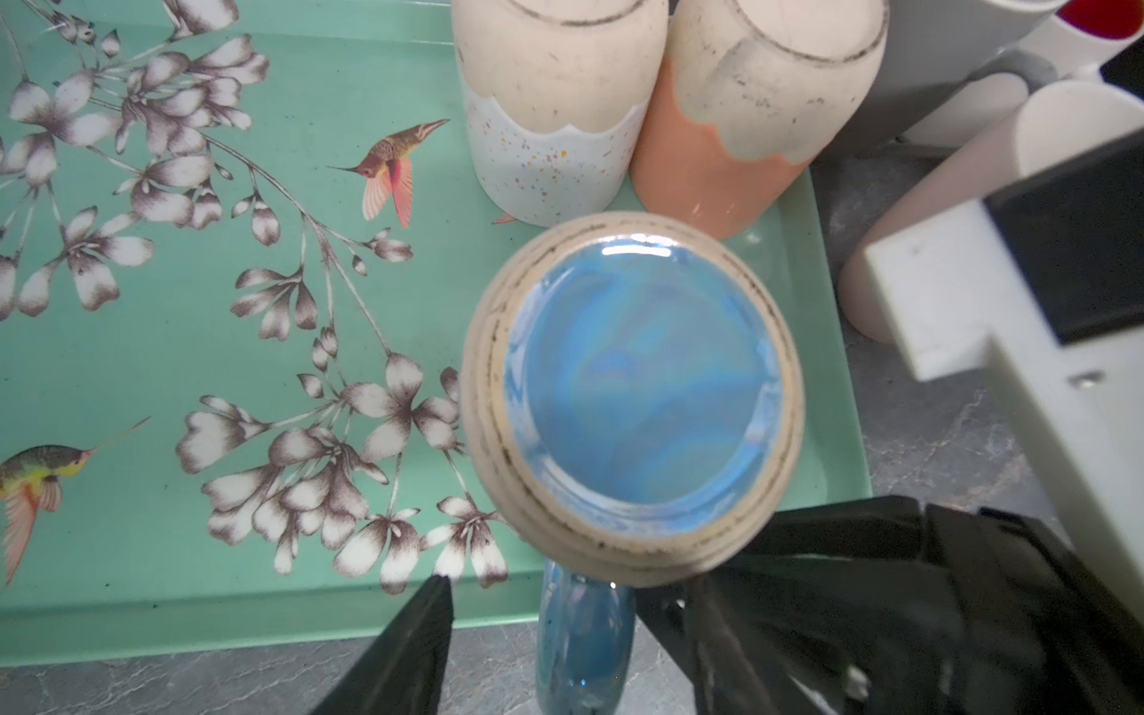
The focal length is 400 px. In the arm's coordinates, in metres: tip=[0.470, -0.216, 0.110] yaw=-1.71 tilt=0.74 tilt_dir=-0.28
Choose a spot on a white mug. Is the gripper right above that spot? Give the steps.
White mug: at (1019, 147)
Going straight down, the gripper lands at: (563, 577)
Gap right in the picture: about 0.161 m
Gap up in the picture: about 0.129 m
Picture right, in the arm's axes = (cos(yaw), sin(yaw)) = (cos(-1.71), sin(-1.71)) = (-0.139, -0.990)
Picture up, in the arm's axes = (-sin(yaw), cos(yaw)) = (0.990, -0.139)
Move = gap right * picture right + gap up * picture up = 0.161 * (-0.139, -0.990) + 0.129 * (0.990, -0.139) = (0.105, -0.177) m
Target = tip + move = (0.470, -0.216) + (0.105, -0.177) = (0.575, -0.393) m
Distance to move = sqrt(0.105^2 + (-0.177)^2) = 0.206 m
Lined up (within 0.02 m)? 0.206 >= 0.02, so no
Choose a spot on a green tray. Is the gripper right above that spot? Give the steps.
Green tray: at (125, 584)
Going straight down, the gripper lands at: (563, 577)
Gap right in the picture: about -0.176 m
Gap up in the picture: about -0.017 m
Picture right, in the arm's axes = (cos(yaw), sin(yaw)) = (cos(-1.71), sin(-1.71)) = (-0.139, -0.990)
Picture up, in the arm's axes = (-sin(yaw), cos(yaw)) = (0.990, -0.139)
Move = gap right * picture right + gap up * picture up = -0.176 * (-0.139, -0.990) + (-0.017) * (0.990, -0.139) = (0.008, 0.177) m
Target = tip + move = (0.470, -0.216) + (0.008, 0.177) = (0.478, -0.039) m
Distance to move = sqrt(0.008^2 + 0.177^2) = 0.177 m
Lined up (within 0.02 m)? 0.177 >= 0.02, so no
